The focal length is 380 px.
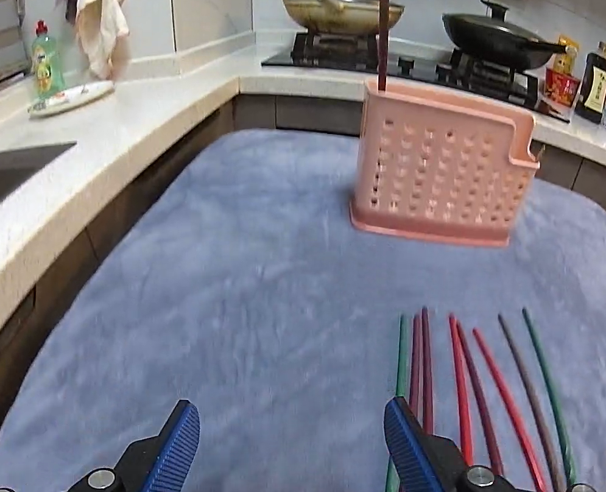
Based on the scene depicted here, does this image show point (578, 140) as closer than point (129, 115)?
No

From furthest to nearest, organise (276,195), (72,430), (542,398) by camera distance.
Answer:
(276,195), (542,398), (72,430)

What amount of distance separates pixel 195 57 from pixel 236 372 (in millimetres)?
802

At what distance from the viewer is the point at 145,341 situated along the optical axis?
0.257 metres

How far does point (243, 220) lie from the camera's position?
0.385 m

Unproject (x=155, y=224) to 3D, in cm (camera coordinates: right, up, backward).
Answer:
(-15.5, 2.6, -37.6)

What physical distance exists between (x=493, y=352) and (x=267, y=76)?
0.671 meters

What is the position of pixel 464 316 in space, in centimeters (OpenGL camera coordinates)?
(13.8, -5.6, -29.5)

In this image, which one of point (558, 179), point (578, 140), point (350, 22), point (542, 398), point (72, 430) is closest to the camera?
point (72, 430)

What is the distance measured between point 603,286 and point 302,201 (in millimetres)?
380

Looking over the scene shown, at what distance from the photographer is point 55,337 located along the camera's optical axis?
0.826ft

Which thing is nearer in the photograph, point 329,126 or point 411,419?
point 411,419

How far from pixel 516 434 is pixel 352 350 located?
0.454 feet

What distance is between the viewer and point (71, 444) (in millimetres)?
185

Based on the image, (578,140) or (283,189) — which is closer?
(283,189)

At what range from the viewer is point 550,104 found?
2.936ft

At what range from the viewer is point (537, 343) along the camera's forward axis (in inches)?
10.71

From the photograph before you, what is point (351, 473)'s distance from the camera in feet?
0.621

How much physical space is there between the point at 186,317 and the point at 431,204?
24.9 centimetres

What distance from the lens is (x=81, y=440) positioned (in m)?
0.188

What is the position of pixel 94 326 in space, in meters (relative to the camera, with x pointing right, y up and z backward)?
(-0.169, -0.060, -0.265)

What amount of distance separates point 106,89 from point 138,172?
0.383 m

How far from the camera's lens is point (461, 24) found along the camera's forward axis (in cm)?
76.9
